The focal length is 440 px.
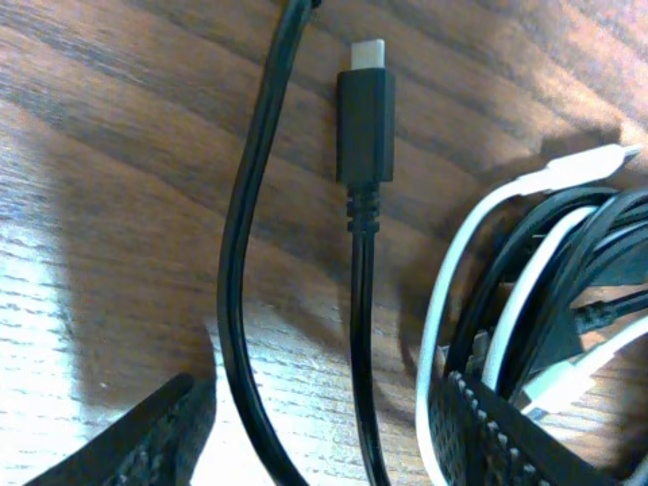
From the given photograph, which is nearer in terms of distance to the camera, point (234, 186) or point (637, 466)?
point (234, 186)

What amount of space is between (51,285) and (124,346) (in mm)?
18

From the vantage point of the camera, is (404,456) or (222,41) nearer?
(222,41)

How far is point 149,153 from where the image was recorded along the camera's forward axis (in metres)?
0.08

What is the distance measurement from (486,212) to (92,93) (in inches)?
3.36

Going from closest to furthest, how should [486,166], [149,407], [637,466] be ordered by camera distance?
[149,407], [486,166], [637,466]

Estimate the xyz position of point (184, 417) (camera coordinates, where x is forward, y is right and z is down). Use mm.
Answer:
(83, -27, 33)

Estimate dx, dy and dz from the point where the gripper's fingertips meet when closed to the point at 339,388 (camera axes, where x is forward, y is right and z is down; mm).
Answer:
(11, 5, 2)

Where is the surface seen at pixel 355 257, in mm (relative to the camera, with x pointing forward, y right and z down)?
(97, 7, 3)

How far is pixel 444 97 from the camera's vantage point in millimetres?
95

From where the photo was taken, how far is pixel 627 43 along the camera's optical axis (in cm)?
10.4

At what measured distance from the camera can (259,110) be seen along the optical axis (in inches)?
3.37

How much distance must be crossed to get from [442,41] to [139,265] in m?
0.08

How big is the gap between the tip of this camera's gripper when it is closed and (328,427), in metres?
0.02

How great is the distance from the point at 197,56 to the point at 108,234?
1.48 inches

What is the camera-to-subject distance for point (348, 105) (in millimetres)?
86

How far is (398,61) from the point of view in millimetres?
91

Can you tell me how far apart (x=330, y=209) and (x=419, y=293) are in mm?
31

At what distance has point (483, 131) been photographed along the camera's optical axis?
100 millimetres

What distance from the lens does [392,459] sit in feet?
0.38

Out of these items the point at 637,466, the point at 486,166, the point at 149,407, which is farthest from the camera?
the point at 637,466

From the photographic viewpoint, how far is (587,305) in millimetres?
109

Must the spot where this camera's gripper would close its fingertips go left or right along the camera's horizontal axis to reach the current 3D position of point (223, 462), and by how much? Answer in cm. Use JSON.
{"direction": "left", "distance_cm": 2.3}

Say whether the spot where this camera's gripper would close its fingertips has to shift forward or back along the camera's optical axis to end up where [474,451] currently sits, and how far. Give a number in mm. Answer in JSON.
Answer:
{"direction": "back", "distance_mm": 19}

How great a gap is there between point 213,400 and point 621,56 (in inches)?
4.95

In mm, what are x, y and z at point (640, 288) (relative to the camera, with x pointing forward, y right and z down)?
(117, 85, 12)
